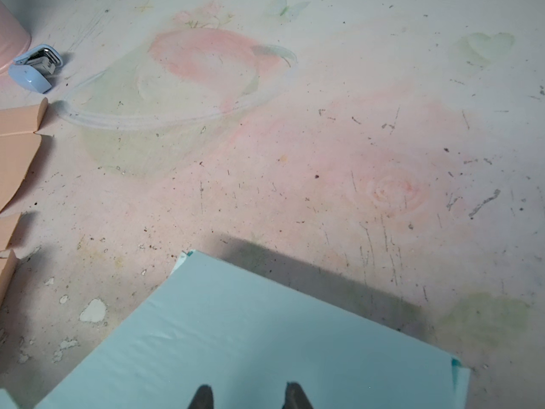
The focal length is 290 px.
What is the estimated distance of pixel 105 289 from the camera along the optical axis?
0.21 m

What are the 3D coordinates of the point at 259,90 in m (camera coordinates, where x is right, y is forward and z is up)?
(-0.014, 0.291, 0.101)

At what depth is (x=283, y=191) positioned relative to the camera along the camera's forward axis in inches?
9.24

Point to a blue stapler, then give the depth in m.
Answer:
(35, 70), 0.324 m

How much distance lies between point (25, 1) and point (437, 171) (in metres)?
0.64

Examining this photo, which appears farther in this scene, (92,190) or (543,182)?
(92,190)

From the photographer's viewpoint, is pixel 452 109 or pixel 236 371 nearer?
pixel 236 371

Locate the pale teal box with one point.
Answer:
[248, 347]

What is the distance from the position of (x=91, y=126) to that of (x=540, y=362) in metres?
0.40

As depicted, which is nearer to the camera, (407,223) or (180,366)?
(180,366)

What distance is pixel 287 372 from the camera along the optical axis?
0.12 metres

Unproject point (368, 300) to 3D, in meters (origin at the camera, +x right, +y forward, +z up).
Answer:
(0.061, 0.188, -0.058)

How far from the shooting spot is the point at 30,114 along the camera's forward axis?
1.059 ft

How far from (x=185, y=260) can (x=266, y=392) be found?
8.4 centimetres

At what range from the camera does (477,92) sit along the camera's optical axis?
0.842ft

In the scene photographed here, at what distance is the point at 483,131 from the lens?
0.782ft

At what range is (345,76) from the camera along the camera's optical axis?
0.28 meters

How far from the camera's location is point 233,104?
28.7cm

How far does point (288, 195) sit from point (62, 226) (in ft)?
0.68
